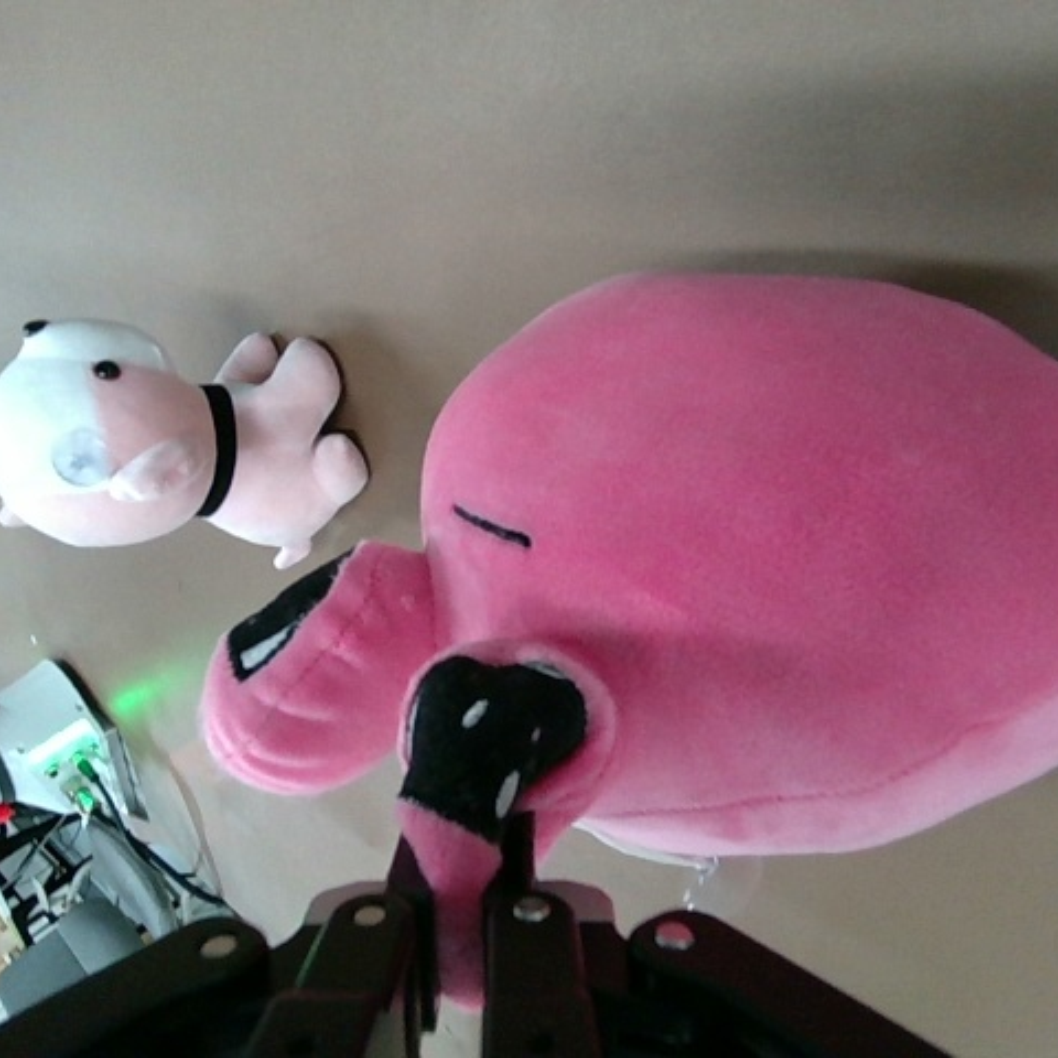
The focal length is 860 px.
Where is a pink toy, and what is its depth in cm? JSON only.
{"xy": [790, 571], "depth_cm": 17.2}
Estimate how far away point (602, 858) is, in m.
0.498
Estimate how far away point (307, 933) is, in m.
0.120
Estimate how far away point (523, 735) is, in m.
0.141
